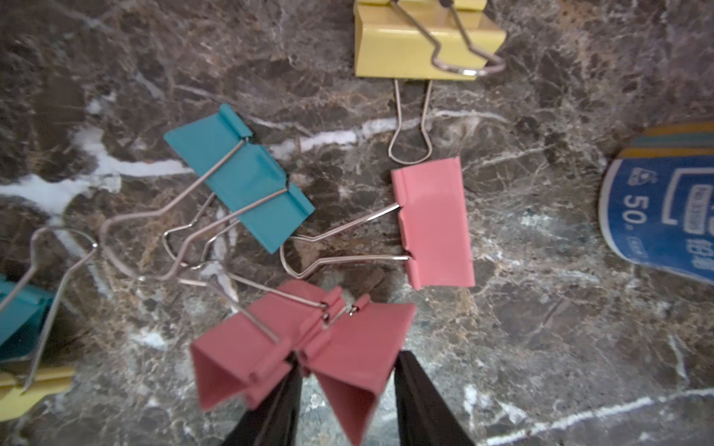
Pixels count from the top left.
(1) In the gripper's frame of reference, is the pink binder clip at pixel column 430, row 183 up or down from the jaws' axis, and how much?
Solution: up by 5.6 centimetres
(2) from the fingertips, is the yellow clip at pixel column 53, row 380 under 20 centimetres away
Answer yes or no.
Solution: yes
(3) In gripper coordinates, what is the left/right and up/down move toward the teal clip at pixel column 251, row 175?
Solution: left by 3.7 centimetres; up by 6.0 centimetres
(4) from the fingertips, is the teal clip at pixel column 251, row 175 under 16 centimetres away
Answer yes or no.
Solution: yes
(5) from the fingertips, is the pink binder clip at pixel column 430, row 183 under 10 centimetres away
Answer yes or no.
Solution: yes
